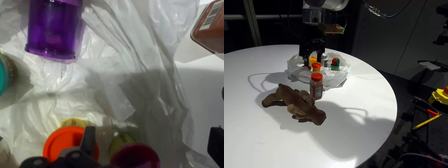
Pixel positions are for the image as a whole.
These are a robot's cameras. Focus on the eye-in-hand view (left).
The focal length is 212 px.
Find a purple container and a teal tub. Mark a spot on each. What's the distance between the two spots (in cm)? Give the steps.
Purple container: pixel (52, 30), depth: about 18.2 cm
Teal tub: pixel (1, 73), depth: about 17.0 cm
Gap in the image plane: about 5.5 cm
Depth gap = 18.2 - 17.0 = 1.2 cm
Straight-line distance = sqrt(gap in the image plane^2 + depth gap^2) = sqrt(5.5^2 + 1.2^2) = 5.6 cm
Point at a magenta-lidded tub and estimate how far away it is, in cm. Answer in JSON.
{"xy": [139, 161], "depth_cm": 20.8}
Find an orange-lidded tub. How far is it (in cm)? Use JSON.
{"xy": [61, 143], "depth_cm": 19.3}
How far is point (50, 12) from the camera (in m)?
0.176
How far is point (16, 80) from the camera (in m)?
0.217
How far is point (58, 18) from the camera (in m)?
0.179
